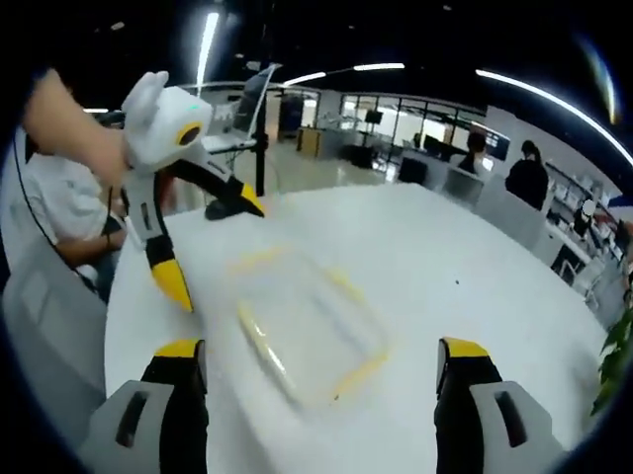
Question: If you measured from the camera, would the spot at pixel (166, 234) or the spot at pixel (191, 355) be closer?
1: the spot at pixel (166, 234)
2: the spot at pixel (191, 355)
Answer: 2

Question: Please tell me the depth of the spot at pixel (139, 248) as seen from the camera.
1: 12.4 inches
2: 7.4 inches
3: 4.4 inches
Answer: 1

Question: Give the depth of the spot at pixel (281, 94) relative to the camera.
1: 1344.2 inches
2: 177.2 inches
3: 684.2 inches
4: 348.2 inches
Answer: 2

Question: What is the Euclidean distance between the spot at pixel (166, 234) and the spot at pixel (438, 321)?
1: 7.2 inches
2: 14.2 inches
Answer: 2

